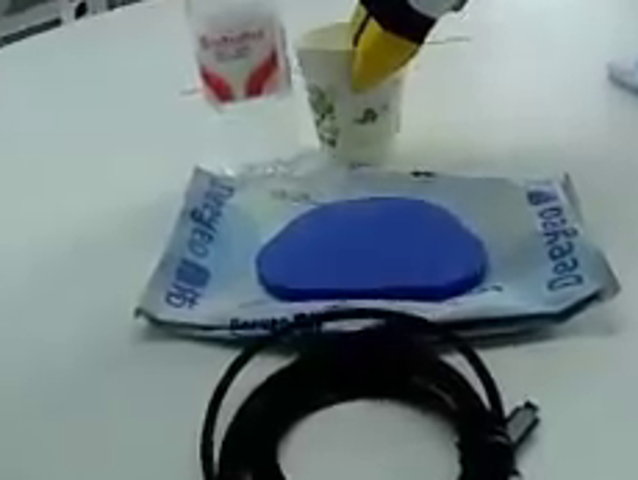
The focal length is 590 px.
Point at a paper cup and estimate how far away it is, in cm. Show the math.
Pixel: (353, 120)
Edges: (309, 105), (399, 80)
Size in pixels = √((399 − 309)² + (105 − 80)²) = 93 px
Real size ≈ 5.7 cm
Depth = focal length × real size / size in pixels = 590 × 5.7 / 93 = 36.2 cm
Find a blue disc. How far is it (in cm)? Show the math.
Pixel: (395, 248)
Edges: (262, 249), (484, 249)
Size in pixels = 484 − 262 = 222 px
Real size ≈ 10.9 cm
Depth = focal length × real size / size in pixels = 590 × 10.9 / 222 = 29.0 cm
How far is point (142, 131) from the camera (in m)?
0.453
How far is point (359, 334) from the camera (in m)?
0.240
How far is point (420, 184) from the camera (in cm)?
32.4
